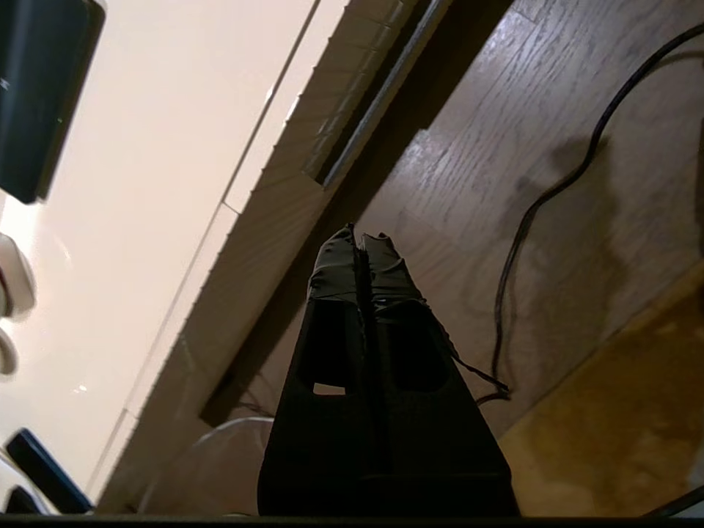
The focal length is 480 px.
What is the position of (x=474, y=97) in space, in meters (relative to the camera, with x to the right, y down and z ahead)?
(0.180, -0.246, 0.728)

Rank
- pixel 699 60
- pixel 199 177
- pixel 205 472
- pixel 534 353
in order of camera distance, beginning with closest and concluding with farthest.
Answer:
pixel 199 177
pixel 699 60
pixel 534 353
pixel 205 472

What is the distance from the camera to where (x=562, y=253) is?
716 millimetres

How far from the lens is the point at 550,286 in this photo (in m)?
0.73

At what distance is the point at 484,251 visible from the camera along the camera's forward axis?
29.48 inches

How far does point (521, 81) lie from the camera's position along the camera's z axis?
0.71 m

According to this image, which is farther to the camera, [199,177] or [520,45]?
[520,45]

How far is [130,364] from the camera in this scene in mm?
513

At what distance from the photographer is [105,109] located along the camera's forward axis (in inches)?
16.60

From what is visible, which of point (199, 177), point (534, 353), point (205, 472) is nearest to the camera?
point (199, 177)

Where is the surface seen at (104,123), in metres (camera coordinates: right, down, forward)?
(-0.227, -0.129, 0.426)

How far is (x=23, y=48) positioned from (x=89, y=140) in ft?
0.30

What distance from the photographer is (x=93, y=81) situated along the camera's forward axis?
1.364 feet

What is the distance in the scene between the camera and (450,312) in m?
0.80

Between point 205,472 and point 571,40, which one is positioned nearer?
point 571,40

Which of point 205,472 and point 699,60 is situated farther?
point 205,472

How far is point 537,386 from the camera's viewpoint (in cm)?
79.3

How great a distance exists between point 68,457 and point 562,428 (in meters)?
0.74

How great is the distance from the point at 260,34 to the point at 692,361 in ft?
2.34

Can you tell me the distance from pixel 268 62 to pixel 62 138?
0.23 m

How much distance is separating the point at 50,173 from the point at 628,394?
0.82m

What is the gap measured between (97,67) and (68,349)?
317 mm

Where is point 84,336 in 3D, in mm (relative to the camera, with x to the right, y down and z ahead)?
(-300, 81, 517)
